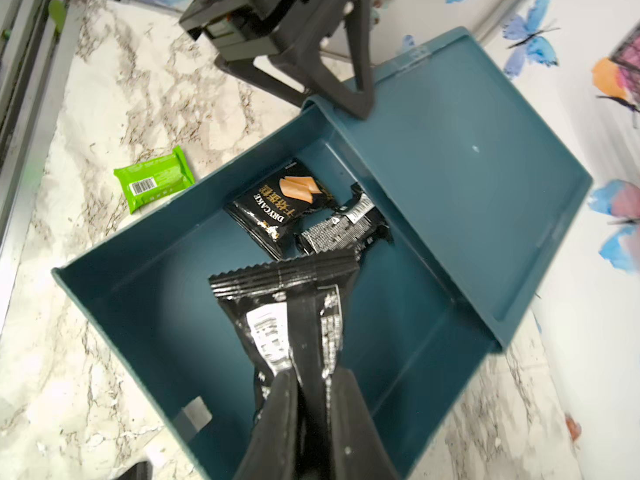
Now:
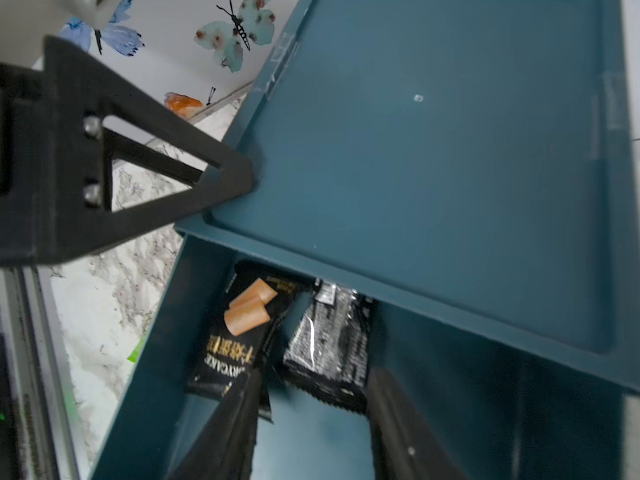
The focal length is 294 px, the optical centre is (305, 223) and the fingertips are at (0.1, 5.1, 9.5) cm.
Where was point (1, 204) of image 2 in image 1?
[297, 6]
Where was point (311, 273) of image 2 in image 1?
[362, 188]
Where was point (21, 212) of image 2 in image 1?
[301, 19]
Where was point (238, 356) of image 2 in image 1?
[282, 208]
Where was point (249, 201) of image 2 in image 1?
[355, 121]
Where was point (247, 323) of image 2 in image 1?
[295, 194]
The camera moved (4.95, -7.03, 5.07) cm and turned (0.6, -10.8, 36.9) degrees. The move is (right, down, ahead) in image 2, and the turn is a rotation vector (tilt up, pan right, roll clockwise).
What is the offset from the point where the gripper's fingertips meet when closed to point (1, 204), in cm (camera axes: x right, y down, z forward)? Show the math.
Match in image 1: (297, 6)
Lens distortion: small
With the camera's turn undone = (297, 6) rotated by (-0.6, 10.8, -36.9) degrees = (225, 46)
Shift in x = 225 − 1 = 224 px
Pixels from centre = 225 − 305 = -80 px
Depth = (focal length × move right − pixels from centre × move ahead) / shift = (294 × 4.95 − (-80) × 5.07) / 224 = (1455.3 − (-405.6)) / 224 = 1860.9 / 224 = 8.3 cm
Right of the camera = (x − centre x) × depth / focal length = (1 − 305) × 8.3 / 294 = -8.6 cm
Down from the camera = (y − centre y) × depth / focal length = (204 − 223) × 8.3 / 294 = -0.5 cm
From the fingertips = (right, down, depth) − fingertips = (-8.6, -0.5, 8.3) − (0.1, 5.1, 9.5) = (-8.7, -5.6, -1.2) cm
Would closing now pinch that exact spot? no
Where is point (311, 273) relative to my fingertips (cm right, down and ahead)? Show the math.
Match in image 1: (362, 188)
Lens distortion: small
With the camera's turn undone = (362, 188) rotated by (-0.6, 10.8, -36.9) degrees = (384, 143)
Shift in y = 143 − 273 = -130 px
Pixels from centre = 143 − 223 = -80 px
Depth = (focal length × move down − pixels from centre × move ahead) / shift = (294 × (-7.03) − (-80) × 5.07) / (-130) = (-2066.82 − (-405.6)) / (-130) = -1661.22 / (-130) = 12.8 cm
Right of the camera ≈ 0.3 cm
Down from the camera ≈ 2.0 cm
From the fingertips = (right, down, depth) − fingertips = (0.3, 2.0, 12.8) − (0.1, 5.1, 9.5) = (0.2, -3.1, 3.3) cm
Would closing now pinch that exact spot? no
